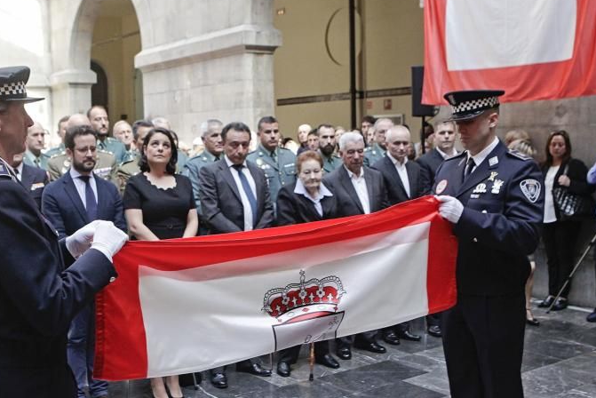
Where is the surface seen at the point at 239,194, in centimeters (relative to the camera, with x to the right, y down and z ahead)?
(-48, -4, 621)

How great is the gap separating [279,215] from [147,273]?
244 cm

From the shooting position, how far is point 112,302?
3.62m

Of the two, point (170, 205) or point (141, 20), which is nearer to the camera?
point (170, 205)

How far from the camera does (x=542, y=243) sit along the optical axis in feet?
27.8

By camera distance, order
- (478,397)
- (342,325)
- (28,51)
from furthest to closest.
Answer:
(28,51) > (342,325) > (478,397)

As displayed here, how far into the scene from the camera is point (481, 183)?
364cm

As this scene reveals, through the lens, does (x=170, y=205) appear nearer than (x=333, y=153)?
Yes

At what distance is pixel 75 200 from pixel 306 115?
15.1 metres

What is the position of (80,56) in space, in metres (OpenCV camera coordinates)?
(-5.14, -3.37, 17.87)

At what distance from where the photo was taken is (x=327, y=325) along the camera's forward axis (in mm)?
4279

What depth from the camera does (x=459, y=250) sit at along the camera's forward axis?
3.69 meters

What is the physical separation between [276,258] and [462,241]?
3.40 feet

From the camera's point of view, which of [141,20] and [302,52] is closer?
[141,20]

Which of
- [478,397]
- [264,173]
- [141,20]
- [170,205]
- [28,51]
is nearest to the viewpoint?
[478,397]

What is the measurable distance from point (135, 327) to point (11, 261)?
61.2 inches

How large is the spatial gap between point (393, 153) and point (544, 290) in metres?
2.68

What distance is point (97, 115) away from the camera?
28.3 ft

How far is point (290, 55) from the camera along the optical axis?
20402 millimetres

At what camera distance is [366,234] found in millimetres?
4344

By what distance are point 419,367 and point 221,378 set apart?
1585 millimetres

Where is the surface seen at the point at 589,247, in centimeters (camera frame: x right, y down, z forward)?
(277, 46, 746)

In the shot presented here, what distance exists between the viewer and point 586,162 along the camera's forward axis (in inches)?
316
